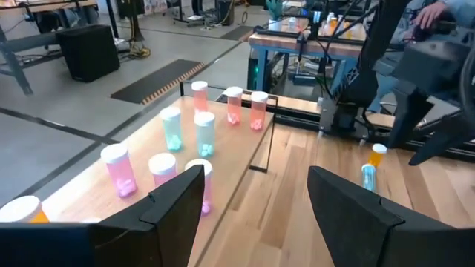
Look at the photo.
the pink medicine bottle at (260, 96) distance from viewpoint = 378 mm
